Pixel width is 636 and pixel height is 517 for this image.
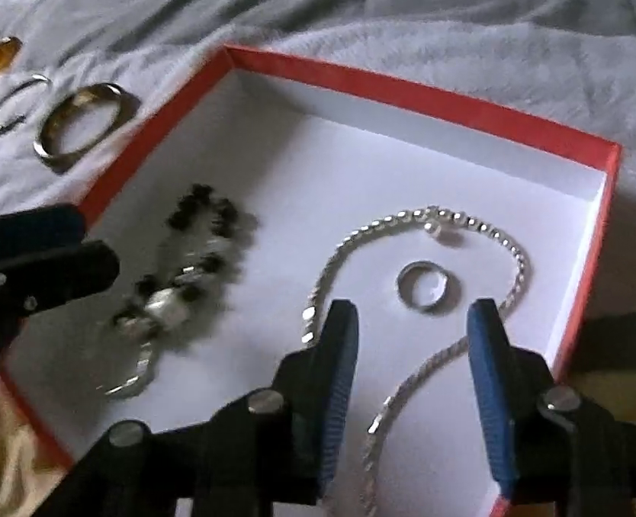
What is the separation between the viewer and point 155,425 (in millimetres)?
181

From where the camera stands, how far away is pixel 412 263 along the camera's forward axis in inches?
7.28

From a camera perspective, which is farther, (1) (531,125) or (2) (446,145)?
(2) (446,145)

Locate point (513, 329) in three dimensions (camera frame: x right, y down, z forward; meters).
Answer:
(0.071, 0.028, 0.162)

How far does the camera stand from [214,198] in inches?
8.95

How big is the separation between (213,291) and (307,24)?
0.623ft

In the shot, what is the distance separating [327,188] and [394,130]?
4.2cm

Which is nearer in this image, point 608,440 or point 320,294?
point 608,440

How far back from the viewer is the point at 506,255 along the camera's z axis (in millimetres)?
176

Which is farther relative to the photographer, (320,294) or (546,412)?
(320,294)

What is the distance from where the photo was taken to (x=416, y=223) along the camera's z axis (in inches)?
7.64

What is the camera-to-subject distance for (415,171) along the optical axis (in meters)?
0.21

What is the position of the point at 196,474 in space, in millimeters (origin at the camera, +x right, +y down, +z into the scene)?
(-23, 38, 75)

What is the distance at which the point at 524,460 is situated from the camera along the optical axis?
6.9 cm

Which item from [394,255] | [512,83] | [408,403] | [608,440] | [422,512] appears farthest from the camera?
[512,83]

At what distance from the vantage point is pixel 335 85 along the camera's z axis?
0.690ft

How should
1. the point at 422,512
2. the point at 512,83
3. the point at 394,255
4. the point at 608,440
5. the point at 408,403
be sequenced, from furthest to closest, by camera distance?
1. the point at 512,83
2. the point at 394,255
3. the point at 408,403
4. the point at 422,512
5. the point at 608,440

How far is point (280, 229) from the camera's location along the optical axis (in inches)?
8.26

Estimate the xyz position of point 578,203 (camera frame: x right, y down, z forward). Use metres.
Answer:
(0.110, -0.021, 0.175)

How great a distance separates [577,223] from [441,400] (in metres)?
0.09

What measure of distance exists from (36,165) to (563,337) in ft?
1.05

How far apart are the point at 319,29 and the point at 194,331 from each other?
0.665 feet

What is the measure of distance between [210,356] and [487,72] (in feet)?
0.64
